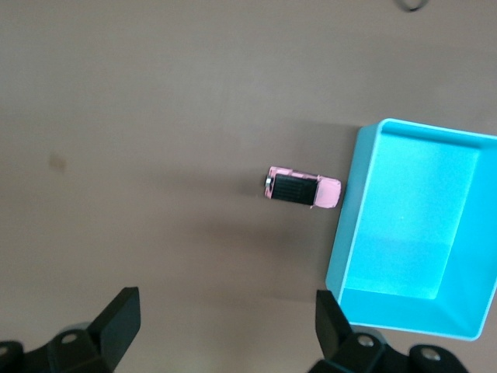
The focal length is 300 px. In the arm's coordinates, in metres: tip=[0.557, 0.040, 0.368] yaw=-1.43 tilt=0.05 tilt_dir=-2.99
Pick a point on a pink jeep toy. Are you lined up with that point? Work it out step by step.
Pink jeep toy: pixel (300, 189)
Going straight down, the gripper lands at: (241, 188)
Gap right in the image ≈ 0.097 m
Gap up in the image ≈ 0.000 m
Image right, in the arm's axes = (cos(yaw), sin(yaw)) = (cos(-1.43), sin(-1.43)) = (0.140, -0.990)
Image up, in the arm's axes = (-sin(yaw), cos(yaw)) = (0.990, 0.140)
Move = gap right * image right + gap up * image up = 0.097 * (0.140, -0.990) + 0.000 * (0.990, 0.140) = (0.014, -0.096) m
Goal = tip + move = (0.557, 0.040) + (0.014, -0.096) = (0.571, -0.056) m
Length of the move = sqrt(0.014^2 + (-0.096)^2) = 0.097 m
Lined up (within 0.02 m)? 0.097 >= 0.02, so no
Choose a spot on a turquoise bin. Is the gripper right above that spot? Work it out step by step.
Turquoise bin: pixel (349, 226)
Going straight down, the gripper lands at: (241, 188)
Gap right in the image ≈ 0.158 m
Gap up in the image ≈ -0.045 m
Image right, in the arm's axes = (cos(yaw), sin(yaw)) = (cos(-1.43), sin(-1.43)) = (0.140, -0.990)
Image up, in the arm's axes = (-sin(yaw), cos(yaw)) = (0.990, 0.140)
Move = gap right * image right + gap up * image up = 0.158 * (0.140, -0.990) + (-0.045) * (0.990, 0.140) = (-0.022, -0.163) m
Goal = tip + move = (0.557, 0.040) + (-0.022, -0.163) = (0.535, -0.123) m
Length of the move = sqrt((-0.022)^2 + (-0.163)^2) = 0.164 m
Lined up (within 0.02 m)? 0.164 >= 0.02, so no
